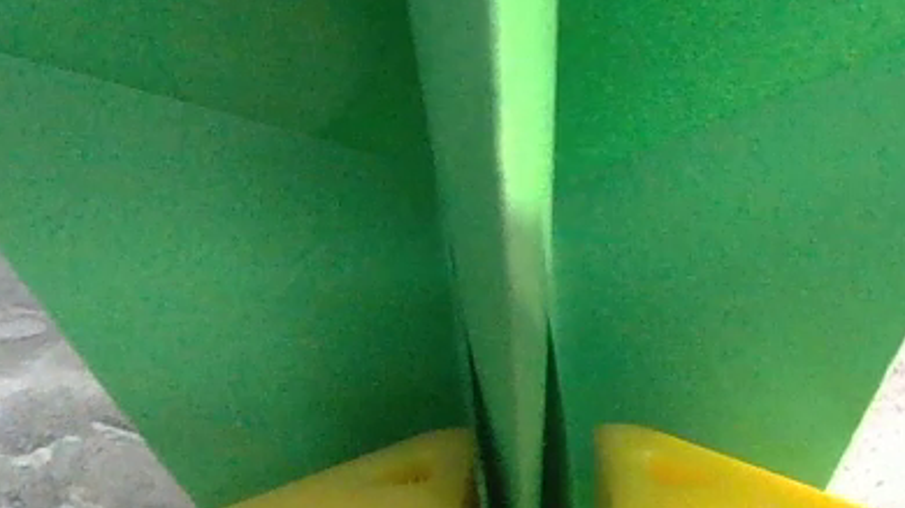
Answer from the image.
[INFO] EE-frame delta to the paper plane at (766,40): 2.2 cm right, 4.2 cm up and 1.5 cm forward
